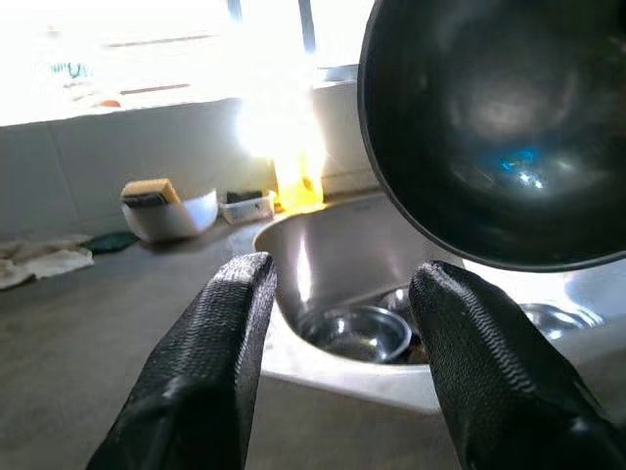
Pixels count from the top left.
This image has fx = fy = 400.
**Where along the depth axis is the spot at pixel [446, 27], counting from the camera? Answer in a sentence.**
Along the camera's viewing axis, the spot at pixel [446, 27] is 0.186 m out.

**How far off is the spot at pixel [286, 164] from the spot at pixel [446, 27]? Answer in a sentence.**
The spot at pixel [286, 164] lies at a distance from the spot at pixel [446, 27] of about 0.469 m.

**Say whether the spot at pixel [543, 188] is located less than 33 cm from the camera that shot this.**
yep

